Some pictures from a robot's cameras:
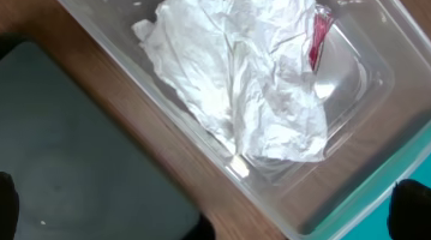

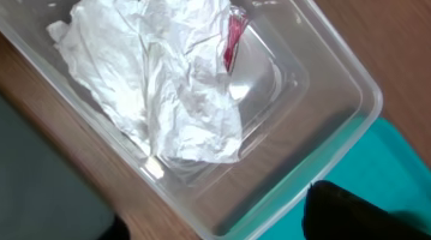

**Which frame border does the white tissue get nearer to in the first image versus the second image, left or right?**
right

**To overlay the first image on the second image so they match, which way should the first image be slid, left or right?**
left

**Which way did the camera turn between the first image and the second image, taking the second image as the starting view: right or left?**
left

